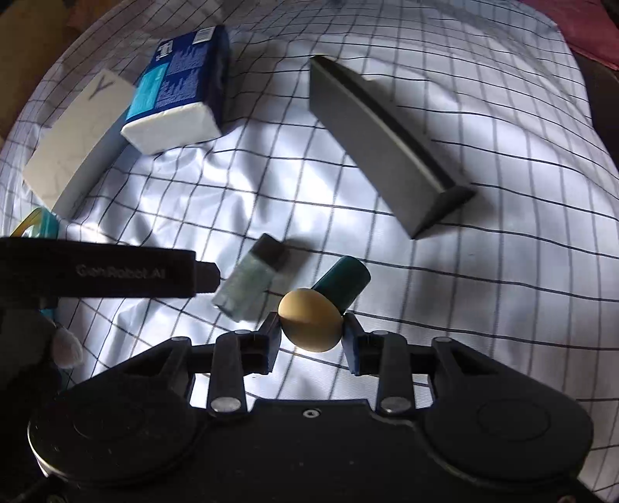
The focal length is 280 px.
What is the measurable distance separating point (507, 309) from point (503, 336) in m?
0.02

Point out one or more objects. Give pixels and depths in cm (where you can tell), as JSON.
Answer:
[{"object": "teal handle", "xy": [342, 284], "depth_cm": 14.1}, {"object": "small glass bottle", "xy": [248, 283]}, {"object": "beige egg-shaped sponge", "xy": [310, 319], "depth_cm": 12.4}]

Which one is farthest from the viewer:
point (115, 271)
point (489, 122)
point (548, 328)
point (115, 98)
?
point (115, 98)

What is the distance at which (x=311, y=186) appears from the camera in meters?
0.24

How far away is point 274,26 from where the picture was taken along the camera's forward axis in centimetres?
35.6

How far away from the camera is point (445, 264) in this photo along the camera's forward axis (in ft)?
0.64

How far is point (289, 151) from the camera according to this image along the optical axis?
0.26 metres

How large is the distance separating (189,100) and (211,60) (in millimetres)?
67

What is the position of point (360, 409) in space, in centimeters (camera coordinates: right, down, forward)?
(1.1, 3.5, 5.7)

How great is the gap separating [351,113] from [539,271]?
0.614ft

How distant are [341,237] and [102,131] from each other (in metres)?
0.29

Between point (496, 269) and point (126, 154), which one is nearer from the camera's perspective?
point (496, 269)

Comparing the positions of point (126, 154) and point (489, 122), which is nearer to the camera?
point (489, 122)

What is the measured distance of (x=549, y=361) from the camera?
14.2cm

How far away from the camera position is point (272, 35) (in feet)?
1.09

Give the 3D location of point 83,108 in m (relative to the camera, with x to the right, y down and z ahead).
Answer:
(-0.282, -0.178, 0.238)

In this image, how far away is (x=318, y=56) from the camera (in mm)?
207

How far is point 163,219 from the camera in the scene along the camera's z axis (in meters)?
0.26
